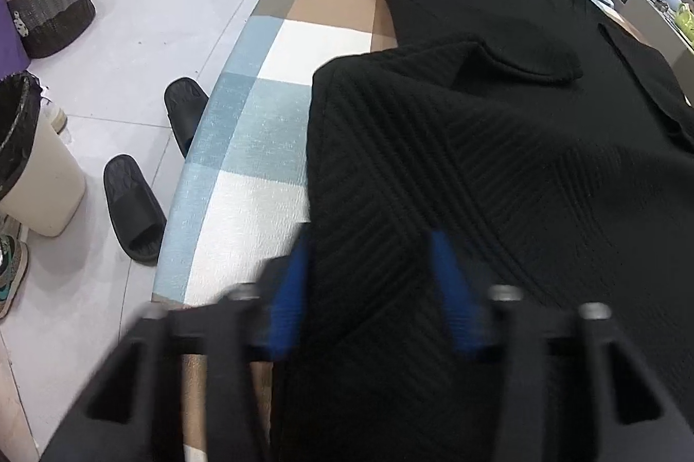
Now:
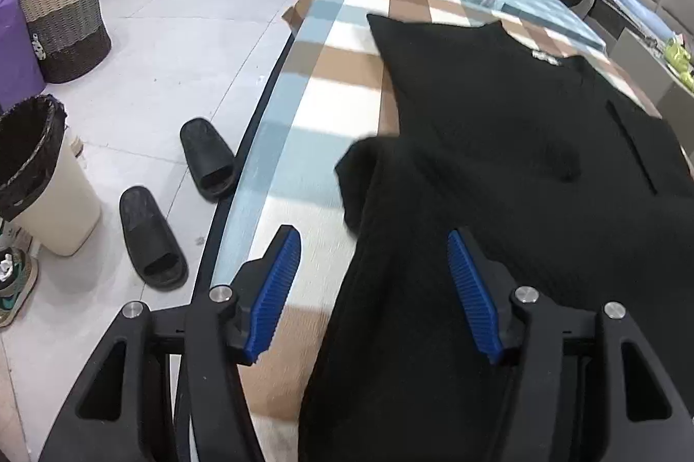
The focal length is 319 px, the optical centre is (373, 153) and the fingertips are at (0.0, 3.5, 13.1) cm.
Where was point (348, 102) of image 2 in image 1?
[329, 44]
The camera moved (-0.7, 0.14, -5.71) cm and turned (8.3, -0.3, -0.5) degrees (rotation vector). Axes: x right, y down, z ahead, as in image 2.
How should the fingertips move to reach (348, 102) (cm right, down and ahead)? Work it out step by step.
In image 1: (329, 44)
Lens distortion: too large to triangulate
Estimated depth ~ 28.7 cm
Right of the camera = (x - centre x) * depth / focal length = (348 - 373) * 28.7 / 319 = -2.2 cm
Down from the camera = (y - centre y) * depth / focal length = (102 - 153) * 28.7 / 319 = -4.6 cm
Offset = (right, down, depth) - fingertips = (-2.2, -4.6, 28.7) - (0.0, 3.5, 13.1) = (-2.2, -8.1, 15.6) cm
If I closed now, would that point be between the fingertips? no
